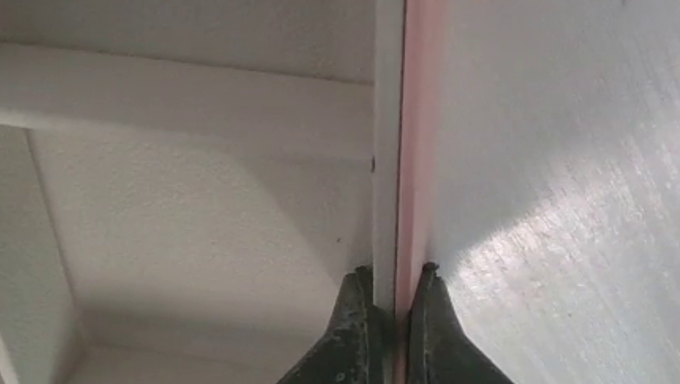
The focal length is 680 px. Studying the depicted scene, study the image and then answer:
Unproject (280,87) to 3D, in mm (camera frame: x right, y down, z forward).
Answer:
(-10, -19, 124)

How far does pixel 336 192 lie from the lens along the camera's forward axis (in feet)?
0.451

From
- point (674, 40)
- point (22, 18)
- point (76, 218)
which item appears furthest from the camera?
point (76, 218)

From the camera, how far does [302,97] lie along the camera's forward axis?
0.122 meters

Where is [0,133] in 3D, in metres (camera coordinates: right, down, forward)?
(-0.066, -0.011, 0.140)

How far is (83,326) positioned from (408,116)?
0.366ft

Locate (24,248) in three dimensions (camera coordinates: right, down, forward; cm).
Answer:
(-6.6, 1.2, 15.0)

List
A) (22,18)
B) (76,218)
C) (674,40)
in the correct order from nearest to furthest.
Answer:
(674,40) < (22,18) < (76,218)

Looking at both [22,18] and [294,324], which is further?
[294,324]

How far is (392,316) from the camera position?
0.116m

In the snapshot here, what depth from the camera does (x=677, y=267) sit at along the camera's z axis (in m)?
0.134

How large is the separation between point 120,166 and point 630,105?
0.330 ft

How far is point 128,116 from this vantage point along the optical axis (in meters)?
0.118

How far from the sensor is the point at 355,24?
119 mm

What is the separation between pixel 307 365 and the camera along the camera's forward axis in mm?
93

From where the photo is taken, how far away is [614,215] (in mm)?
131

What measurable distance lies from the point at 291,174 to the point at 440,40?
0.136ft

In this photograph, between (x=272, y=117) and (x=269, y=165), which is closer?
(x=272, y=117)

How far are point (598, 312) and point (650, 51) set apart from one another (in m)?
0.061

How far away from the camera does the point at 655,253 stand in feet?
0.439

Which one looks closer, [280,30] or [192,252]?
[280,30]
